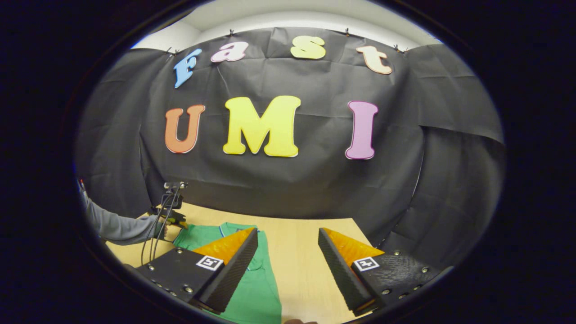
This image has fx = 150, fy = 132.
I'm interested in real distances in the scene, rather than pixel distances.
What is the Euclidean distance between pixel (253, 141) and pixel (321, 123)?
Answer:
Around 31.7 centimeters
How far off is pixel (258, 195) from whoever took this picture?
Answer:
Around 66.6 centimeters
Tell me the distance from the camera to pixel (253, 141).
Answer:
Around 61.7 centimeters
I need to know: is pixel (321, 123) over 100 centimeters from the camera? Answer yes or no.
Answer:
No
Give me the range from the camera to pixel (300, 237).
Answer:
Around 52.8 centimeters
